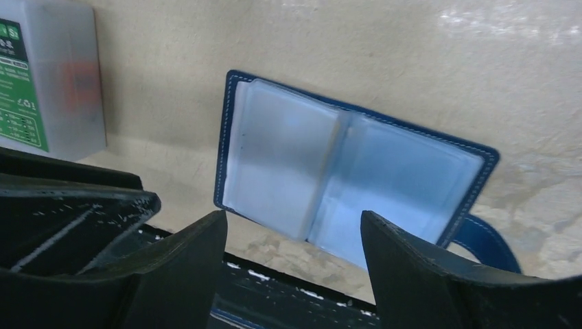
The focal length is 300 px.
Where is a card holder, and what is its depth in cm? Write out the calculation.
Position in the image: (324, 160)
Endpoints: (220, 143), (462, 218)
Size in the image = sqrt((462 - 220)^2 + (218 - 143)^2) = 253 px
Physical size ≈ 15.9 cm
Distance = focal length * physical size / size in the image = 300 * 15.9 / 253 = 18.9 cm
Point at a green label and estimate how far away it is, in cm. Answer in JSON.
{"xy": [20, 121], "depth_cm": 19.4}
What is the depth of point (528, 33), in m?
0.133
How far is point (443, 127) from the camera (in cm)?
15.9
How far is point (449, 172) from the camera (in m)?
0.165
